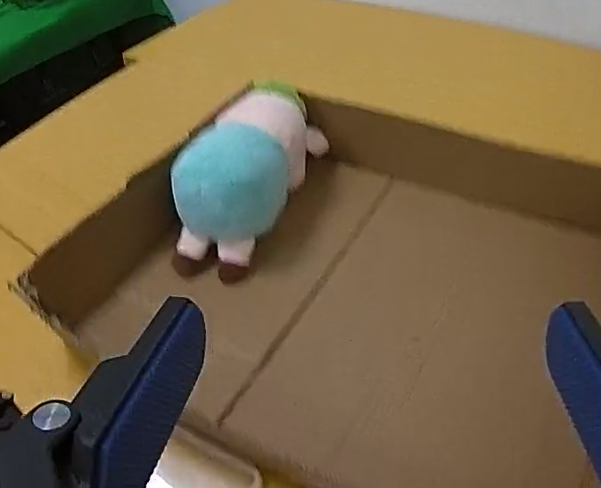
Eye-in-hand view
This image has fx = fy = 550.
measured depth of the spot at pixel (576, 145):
59.7 centimeters
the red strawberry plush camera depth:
not found
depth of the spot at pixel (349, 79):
75.5 centimeters
